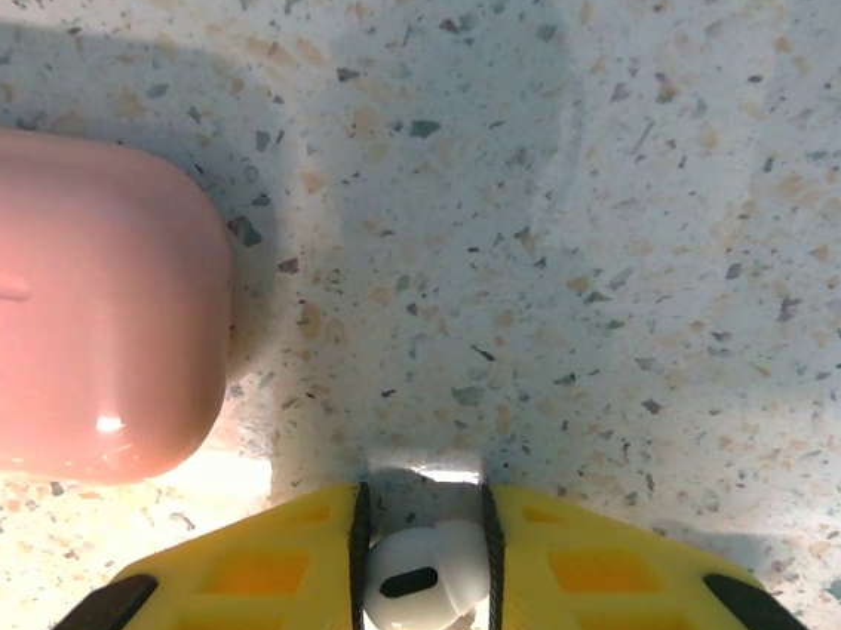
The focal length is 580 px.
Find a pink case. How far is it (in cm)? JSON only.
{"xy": [86, 254], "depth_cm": 6.1}
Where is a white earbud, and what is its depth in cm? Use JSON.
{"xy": [426, 574], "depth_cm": 8.4}
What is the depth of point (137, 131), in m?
0.08
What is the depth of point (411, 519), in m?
0.10
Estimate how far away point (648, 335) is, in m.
0.08
